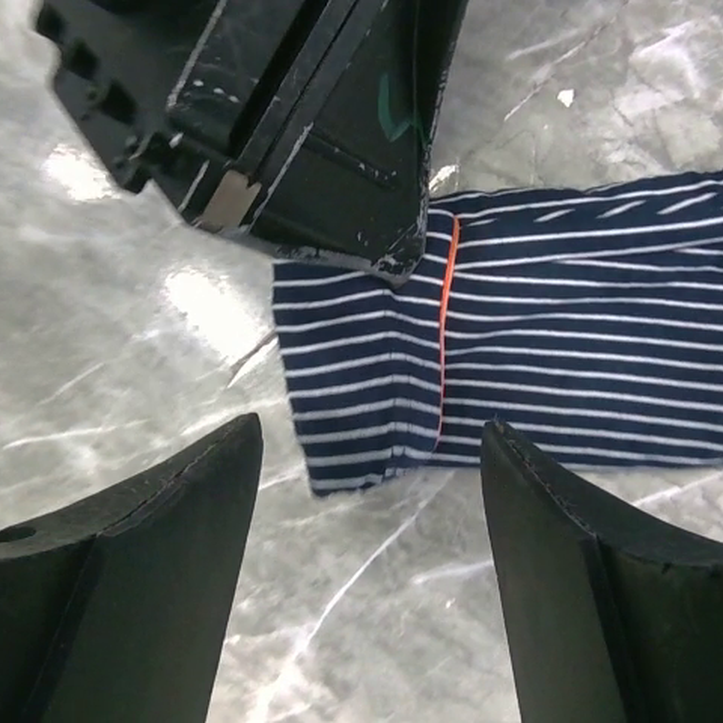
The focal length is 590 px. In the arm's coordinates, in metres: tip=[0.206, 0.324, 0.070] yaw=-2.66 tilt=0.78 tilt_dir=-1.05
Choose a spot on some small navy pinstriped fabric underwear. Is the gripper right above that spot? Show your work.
Small navy pinstriped fabric underwear: pixel (655, 323)
Spot straight below the gripper: (378, 402)
Error right in the image ≈ 0.091 m
Error up in the image ≈ 0.026 m
Image right, in the arm's axes = (cos(yaw), sin(yaw)) = (cos(-2.66), sin(-2.66)) = (-0.886, -0.463)
Image up, in the arm's axes = (-sin(yaw), cos(yaw)) = (0.463, -0.886)
Move = error right · image right + error up · image up = 0.091 · (-0.886, -0.463) + 0.026 · (0.463, -0.886) = (-0.069, -0.065) m
Goal = tip + move = (0.206, 0.324) + (-0.069, -0.065) = (0.137, 0.259) m
Length of the move = √((-0.069)² + (-0.065)²) = 0.095 m
Lined up (within 0.02 m)? 0.095 ≥ 0.02, so no
